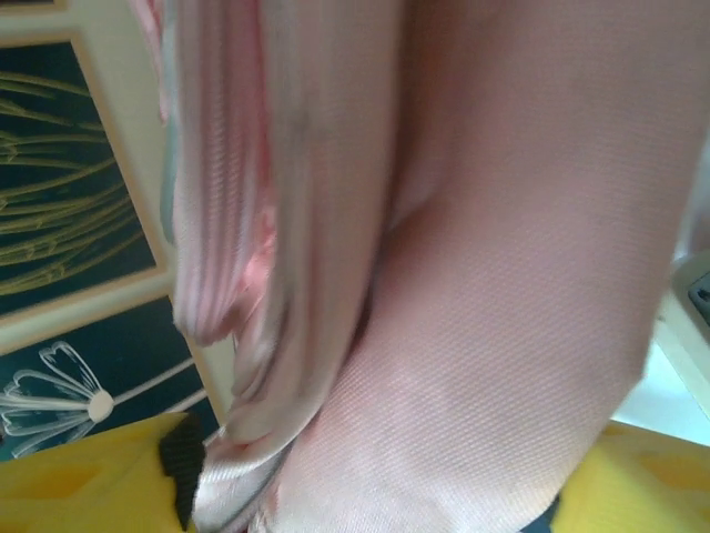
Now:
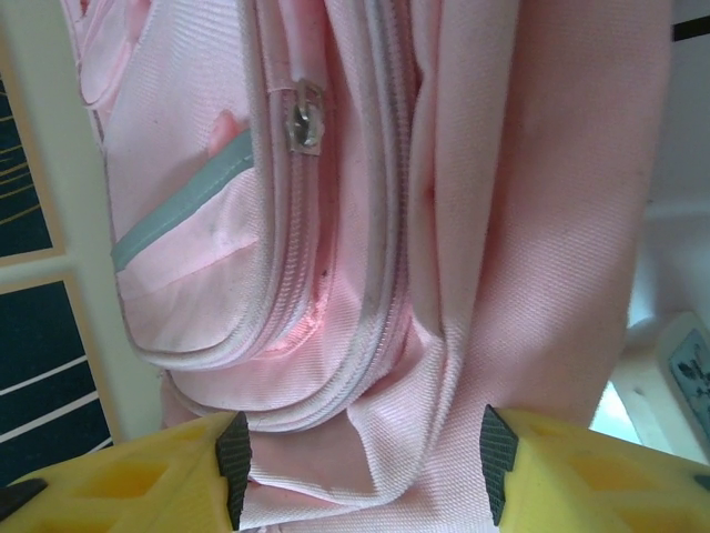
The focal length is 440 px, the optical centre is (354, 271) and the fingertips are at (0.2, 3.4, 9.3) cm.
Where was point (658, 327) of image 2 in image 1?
[685, 264]
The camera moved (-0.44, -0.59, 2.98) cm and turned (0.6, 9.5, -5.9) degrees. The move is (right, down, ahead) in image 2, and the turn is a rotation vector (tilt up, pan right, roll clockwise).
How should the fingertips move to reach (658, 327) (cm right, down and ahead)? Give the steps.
Same point in image 1: (685, 264)
Lens distortion: small
With the camera's turn undone = (685, 264) rotated by (-0.6, -9.5, 5.9) degrees = (582, 296)
Parallax in x = 582 - 658 = -76 px
Pixels from centre = 582 - 354 = 228 px
Depth = (focal length * move right - pixels from centre * move ahead) / parallax = (440 * (-0.44) - 228 * 2.98) / (-76) = (-193.6 - 679.44) / (-76) = -873.04 / (-76) = 11.5 cm
Right of the camera ≈ 8.1 cm
Down from the camera ≈ 1.5 cm
From the fingertips = (right, down, depth) - fingertips = (8.1, 1.5, 11.5) - (0.2, 3.4, 9.3) = (7.9, -1.9, 2.2) cm
If I closed now, would that point be between the fingertips? no
